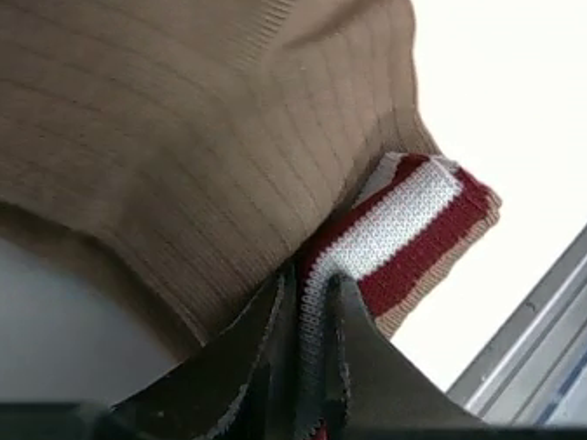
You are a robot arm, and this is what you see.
(1) please estimate depth for pixel (169, 112)
[centimetres] Return JSON.
Solution: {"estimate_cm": 11.6}
(2) the depth at pixel (209, 237)? [centimetres] Return JSON.
Solution: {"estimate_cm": 13.0}
(3) From the camera, how far is pixel (514, 87)? [centimetres] Return JSON.
Solution: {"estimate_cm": 21.4}
(4) Estimate the distance between the camera and pixel (542, 178). [centimetres] Return JSON.
Solution: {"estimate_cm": 24.8}
(5) Is pixel (495, 331) out past 10 centimeters from the camera? Return JSON.
Solution: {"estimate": true}
(6) What distance is there between pixel (209, 237) and pixel (382, 42)? [centimetres] Return JSON.
Solution: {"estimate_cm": 5.9}
(7) Which has the lower depth value, pixel (523, 18) or pixel (382, 42)? Return JSON.
Solution: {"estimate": "pixel (382, 42)"}
